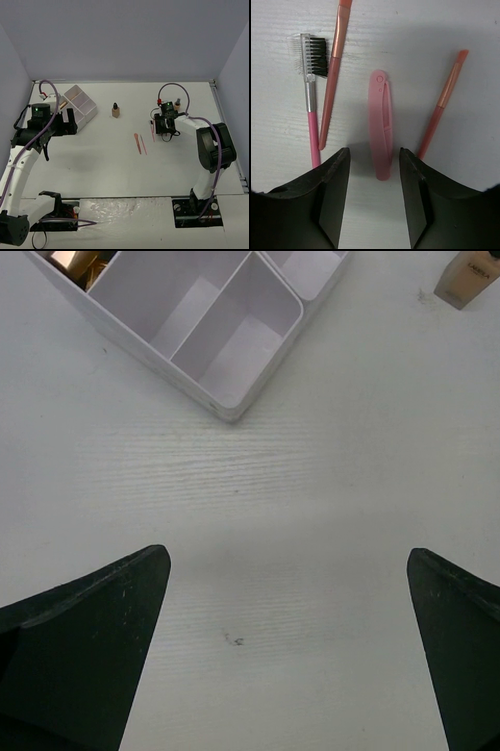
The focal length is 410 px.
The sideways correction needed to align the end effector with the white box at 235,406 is four centimetres to the left.
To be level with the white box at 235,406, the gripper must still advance fifteen centimetres.
